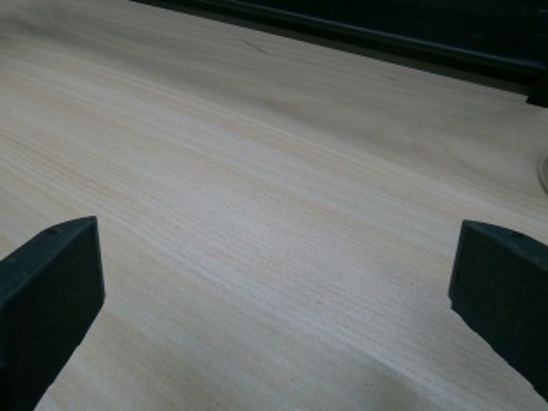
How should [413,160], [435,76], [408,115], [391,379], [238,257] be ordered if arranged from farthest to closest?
[435,76] > [408,115] > [413,160] > [238,257] > [391,379]

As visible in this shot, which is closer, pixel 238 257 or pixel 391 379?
pixel 391 379

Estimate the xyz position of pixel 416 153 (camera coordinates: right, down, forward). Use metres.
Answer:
(0.066, -0.024, 0.180)

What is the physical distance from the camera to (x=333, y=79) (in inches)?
8.74

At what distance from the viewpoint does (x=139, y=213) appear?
15.2 cm

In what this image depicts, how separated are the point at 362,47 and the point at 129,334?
0.726 ft

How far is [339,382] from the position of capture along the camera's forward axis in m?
0.11

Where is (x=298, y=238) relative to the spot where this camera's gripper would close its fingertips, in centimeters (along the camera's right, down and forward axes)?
(1.0, 0.7, 3.3)

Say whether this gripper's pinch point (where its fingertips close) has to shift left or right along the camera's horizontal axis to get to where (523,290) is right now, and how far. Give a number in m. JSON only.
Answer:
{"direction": "right", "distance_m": 0.048}

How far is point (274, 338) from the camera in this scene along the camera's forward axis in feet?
0.39

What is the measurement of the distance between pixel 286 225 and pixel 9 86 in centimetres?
20.0

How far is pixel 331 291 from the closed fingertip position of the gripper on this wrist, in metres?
0.04

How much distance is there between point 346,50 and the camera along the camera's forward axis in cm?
24.6

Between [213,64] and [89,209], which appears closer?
[89,209]

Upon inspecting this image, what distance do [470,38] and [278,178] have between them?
15.7 cm

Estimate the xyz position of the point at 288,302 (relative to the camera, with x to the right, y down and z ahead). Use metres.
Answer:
(0.005, 0.033, 0.128)

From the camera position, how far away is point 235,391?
108 millimetres

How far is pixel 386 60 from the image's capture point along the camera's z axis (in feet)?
0.78

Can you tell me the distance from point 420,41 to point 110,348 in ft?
0.74

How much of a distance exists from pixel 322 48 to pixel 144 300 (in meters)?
0.20

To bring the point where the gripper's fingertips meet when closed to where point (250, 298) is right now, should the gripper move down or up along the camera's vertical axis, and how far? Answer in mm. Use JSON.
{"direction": "down", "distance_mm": 26}

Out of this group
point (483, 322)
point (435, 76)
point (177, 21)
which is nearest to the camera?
point (483, 322)

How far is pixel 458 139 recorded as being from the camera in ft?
0.61

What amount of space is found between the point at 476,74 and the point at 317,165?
125mm

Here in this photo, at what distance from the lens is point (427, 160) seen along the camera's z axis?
177mm

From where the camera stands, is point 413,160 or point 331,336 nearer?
point 331,336

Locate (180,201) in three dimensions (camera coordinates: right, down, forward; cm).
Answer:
(-4.0, -0.2, 15.7)
